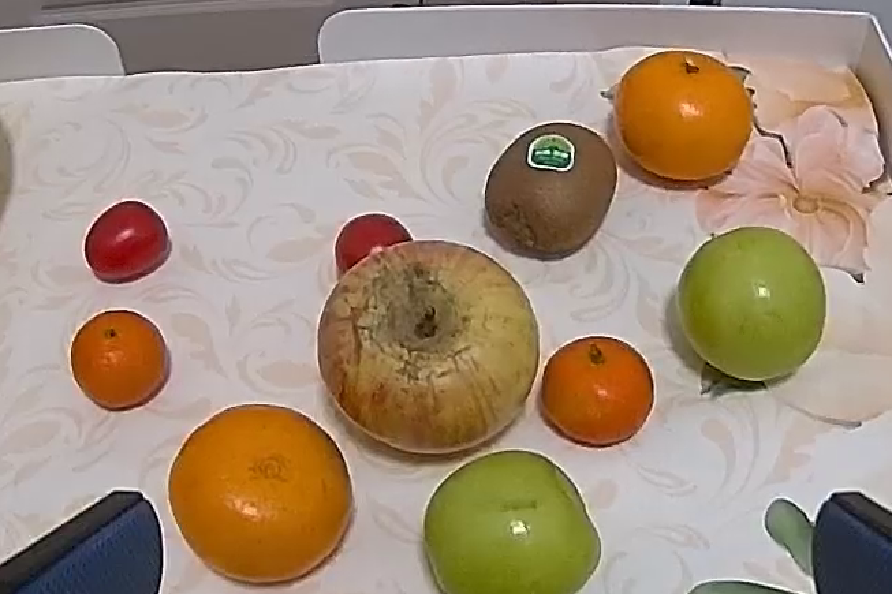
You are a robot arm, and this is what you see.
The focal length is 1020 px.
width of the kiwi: 1.9 inches
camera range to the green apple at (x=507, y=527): 11.4 inches
